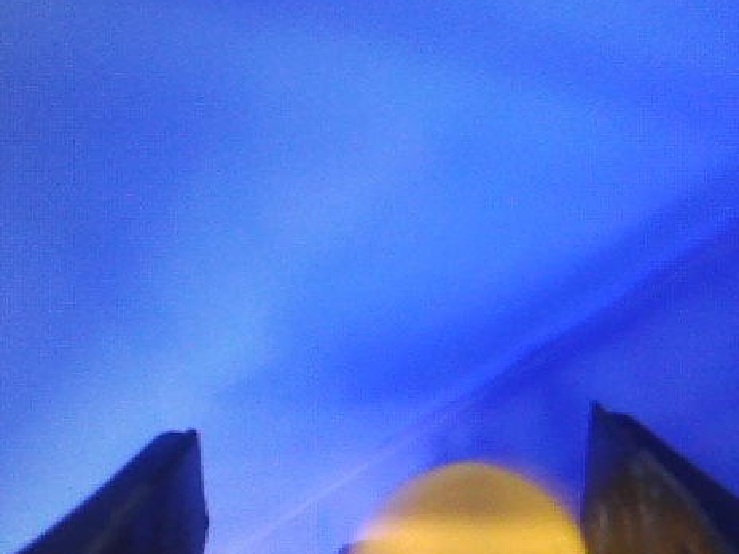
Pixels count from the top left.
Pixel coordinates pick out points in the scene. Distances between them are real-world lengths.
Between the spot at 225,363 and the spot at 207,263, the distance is 1.3 inches.
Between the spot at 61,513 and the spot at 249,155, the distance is 4.9 inches.
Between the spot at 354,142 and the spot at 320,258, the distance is 1.0 inches.
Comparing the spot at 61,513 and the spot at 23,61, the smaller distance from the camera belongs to the spot at 23,61.
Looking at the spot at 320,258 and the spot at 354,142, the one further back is the spot at 320,258.
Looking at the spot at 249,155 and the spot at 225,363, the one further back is the spot at 225,363.
